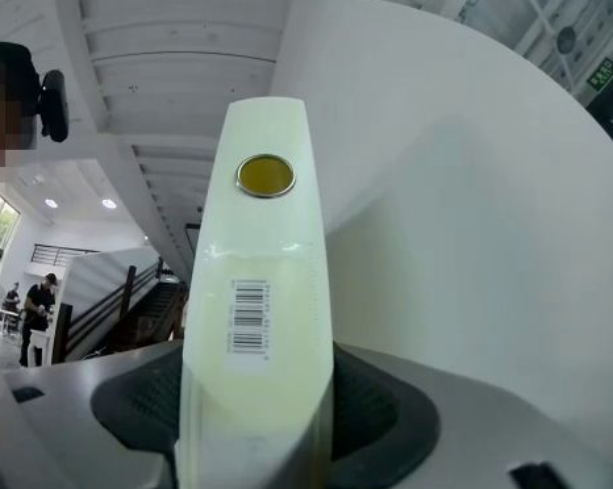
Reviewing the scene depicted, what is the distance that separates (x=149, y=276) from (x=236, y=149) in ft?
22.260

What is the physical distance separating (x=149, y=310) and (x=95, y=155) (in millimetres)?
4452

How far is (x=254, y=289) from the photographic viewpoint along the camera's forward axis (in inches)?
3.24

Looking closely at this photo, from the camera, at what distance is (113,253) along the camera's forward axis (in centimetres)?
305.9

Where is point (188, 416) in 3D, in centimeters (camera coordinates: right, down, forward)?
(-4.4, 7.0, 5.6)

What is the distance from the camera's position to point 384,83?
0.615 feet

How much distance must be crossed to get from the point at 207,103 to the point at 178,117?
0.868 ft

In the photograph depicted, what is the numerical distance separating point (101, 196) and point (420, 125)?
785.7 cm

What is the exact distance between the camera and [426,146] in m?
0.148

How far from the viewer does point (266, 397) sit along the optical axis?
0.067m

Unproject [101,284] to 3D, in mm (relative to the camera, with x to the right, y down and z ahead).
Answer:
(-3877, 795, 2550)

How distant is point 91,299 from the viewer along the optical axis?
2.174m

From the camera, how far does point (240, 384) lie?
6.7 cm

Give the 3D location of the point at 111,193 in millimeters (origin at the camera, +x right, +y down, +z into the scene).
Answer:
(-5983, -1652, 4268)

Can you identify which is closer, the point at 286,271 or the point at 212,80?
the point at 286,271

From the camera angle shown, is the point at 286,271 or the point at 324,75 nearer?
the point at 286,271

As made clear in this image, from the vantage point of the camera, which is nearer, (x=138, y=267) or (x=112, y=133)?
(x=112, y=133)

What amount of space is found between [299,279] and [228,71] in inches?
59.11

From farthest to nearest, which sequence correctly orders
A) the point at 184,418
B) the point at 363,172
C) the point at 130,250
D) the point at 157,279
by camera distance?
the point at 157,279 → the point at 130,250 → the point at 363,172 → the point at 184,418

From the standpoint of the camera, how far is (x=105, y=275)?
8.899 ft

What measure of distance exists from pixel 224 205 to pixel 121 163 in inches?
77.22

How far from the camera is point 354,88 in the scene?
24.4cm

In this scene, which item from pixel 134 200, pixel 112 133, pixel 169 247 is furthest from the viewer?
pixel 169 247
